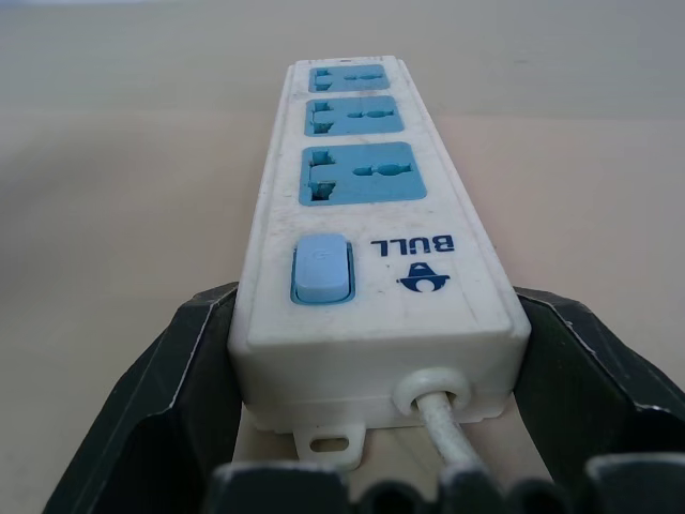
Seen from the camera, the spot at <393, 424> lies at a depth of 9 cm.
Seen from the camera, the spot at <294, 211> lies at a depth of 10 cm.
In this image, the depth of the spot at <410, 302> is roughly 8 cm.
